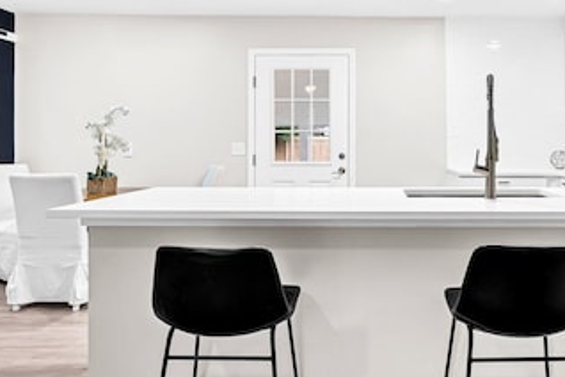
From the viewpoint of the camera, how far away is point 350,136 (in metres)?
6.06

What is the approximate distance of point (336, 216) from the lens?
91.8 inches

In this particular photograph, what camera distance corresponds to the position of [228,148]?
6219 millimetres

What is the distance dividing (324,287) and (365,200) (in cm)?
38

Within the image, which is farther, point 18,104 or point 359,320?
point 18,104

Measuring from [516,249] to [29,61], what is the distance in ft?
17.8

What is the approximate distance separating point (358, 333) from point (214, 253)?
818 mm

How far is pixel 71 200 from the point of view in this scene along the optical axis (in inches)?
179

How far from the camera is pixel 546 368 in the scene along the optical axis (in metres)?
2.42

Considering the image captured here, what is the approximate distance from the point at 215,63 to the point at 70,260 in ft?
7.70

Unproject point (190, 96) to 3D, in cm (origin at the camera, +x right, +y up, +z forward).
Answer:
(-82, 85, 623)

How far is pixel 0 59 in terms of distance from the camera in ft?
20.0

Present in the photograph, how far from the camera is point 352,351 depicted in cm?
265

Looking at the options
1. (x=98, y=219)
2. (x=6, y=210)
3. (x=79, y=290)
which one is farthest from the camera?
(x=6, y=210)

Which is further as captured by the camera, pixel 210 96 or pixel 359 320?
pixel 210 96

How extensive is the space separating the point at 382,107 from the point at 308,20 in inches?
41.2

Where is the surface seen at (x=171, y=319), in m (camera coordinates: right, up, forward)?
(-0.34, -0.41, 2.21)

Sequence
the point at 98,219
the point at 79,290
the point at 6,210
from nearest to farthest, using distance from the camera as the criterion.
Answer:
the point at 98,219
the point at 79,290
the point at 6,210

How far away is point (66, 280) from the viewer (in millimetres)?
4662

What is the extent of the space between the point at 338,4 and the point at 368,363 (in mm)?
3586

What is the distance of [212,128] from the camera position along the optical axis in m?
6.23

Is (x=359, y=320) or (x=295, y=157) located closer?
(x=359, y=320)

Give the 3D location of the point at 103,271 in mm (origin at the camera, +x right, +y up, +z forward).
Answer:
(-683, -315, 2756)
